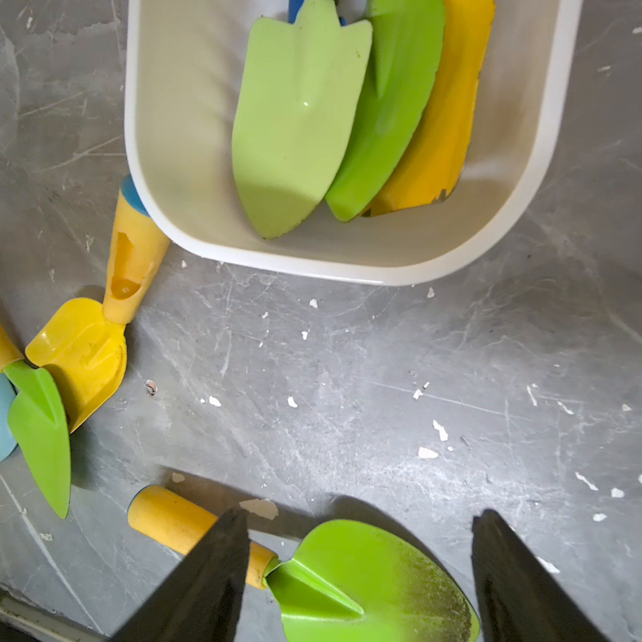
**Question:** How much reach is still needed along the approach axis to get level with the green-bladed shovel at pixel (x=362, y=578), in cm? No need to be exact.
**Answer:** 5 centimetres

